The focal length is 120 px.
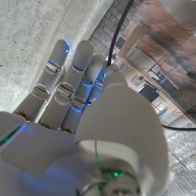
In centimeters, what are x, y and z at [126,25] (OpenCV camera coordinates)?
(12.4, -30.0, 56.2)

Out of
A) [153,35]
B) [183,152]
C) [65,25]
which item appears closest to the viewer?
[65,25]

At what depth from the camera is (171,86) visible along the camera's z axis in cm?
56.8

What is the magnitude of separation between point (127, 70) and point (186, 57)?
22.5 cm

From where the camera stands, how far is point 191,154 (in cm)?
59.9

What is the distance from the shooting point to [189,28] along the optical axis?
502mm

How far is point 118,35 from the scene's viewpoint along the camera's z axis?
1.900 feet

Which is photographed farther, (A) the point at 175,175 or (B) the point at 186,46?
(A) the point at 175,175

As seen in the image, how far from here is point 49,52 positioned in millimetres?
536

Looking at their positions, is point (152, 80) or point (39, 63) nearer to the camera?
point (39, 63)

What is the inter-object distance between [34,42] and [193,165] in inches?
33.71

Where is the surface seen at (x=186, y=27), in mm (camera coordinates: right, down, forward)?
(336, -250, 504)

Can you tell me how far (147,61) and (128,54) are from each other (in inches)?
3.73

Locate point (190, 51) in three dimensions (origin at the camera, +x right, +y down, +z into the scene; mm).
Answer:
(358, -166, 515)

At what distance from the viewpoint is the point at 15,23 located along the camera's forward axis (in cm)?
34.1

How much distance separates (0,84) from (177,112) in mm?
755

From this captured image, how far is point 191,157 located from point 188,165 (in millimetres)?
44

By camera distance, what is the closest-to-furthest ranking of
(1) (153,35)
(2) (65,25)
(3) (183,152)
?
1. (2) (65,25)
2. (1) (153,35)
3. (3) (183,152)

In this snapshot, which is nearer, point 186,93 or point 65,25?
point 65,25

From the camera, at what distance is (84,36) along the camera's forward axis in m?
0.660

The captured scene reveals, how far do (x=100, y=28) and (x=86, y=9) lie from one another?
0.094m

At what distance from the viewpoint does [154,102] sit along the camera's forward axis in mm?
601

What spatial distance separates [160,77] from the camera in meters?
0.568
